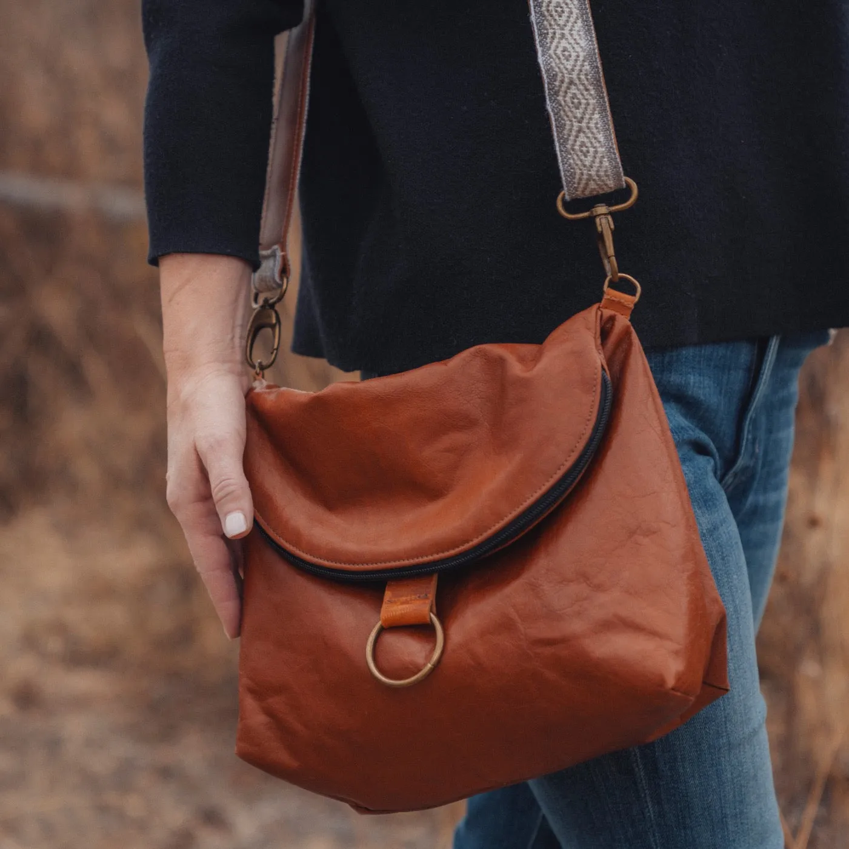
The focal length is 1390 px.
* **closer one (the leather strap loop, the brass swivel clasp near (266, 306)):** leather strap loop
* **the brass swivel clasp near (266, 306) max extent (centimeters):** 7.9
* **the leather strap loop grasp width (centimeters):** 2.7
